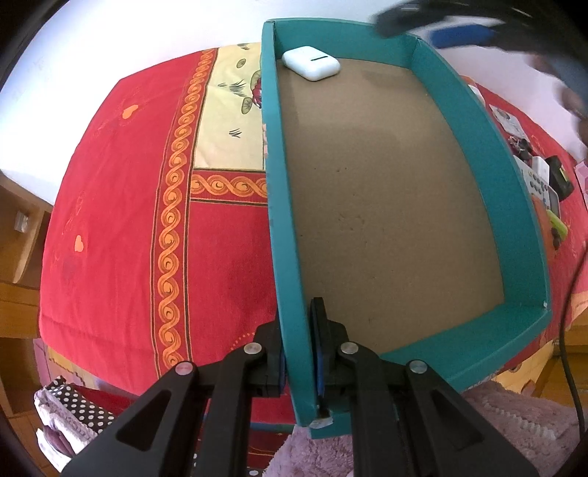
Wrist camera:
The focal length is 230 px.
In camera coordinates, the spot at pixel (437, 329) has a depth of 15 centimeters.
The distance from the camera to the spot at pixel (130, 153) is 17 centimeters.
Measured point to point, the spot at pixel (437, 329) and the spot at pixel (260, 289) are 14 centimeters apart.
